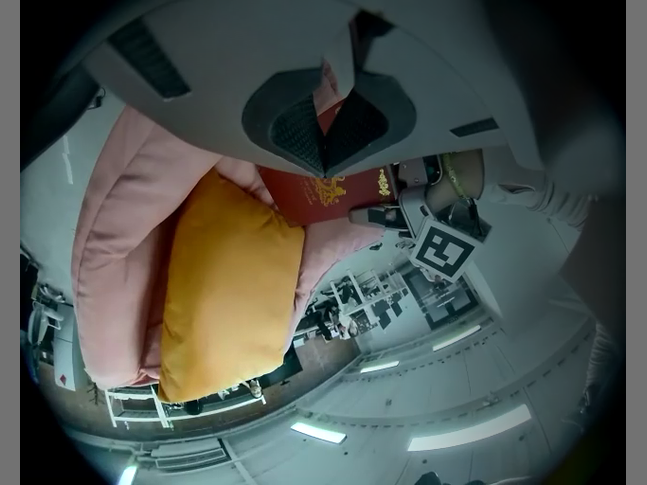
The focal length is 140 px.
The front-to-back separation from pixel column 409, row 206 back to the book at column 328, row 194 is 0.07m.
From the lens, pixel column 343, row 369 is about 3.88m away.
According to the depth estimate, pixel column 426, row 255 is 0.14m from the camera.
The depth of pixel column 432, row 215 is 0.12m.
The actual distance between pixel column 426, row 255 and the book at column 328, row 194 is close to 0.16m.
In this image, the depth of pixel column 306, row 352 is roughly 3.61m.
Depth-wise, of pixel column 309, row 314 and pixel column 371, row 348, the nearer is pixel column 309, row 314.
